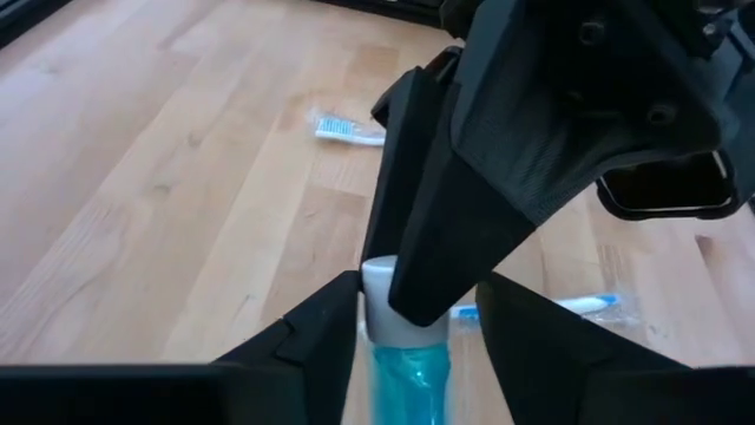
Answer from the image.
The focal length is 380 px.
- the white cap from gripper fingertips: 1.9 cm
